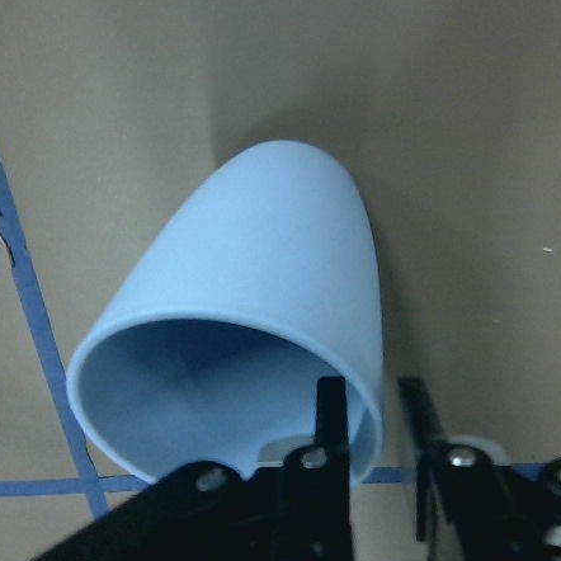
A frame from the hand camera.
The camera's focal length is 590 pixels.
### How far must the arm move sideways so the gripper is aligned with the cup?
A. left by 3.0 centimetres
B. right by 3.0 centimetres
A

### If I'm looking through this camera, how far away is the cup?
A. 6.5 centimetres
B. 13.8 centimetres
B

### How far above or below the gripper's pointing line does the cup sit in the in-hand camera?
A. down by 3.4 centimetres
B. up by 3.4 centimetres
B

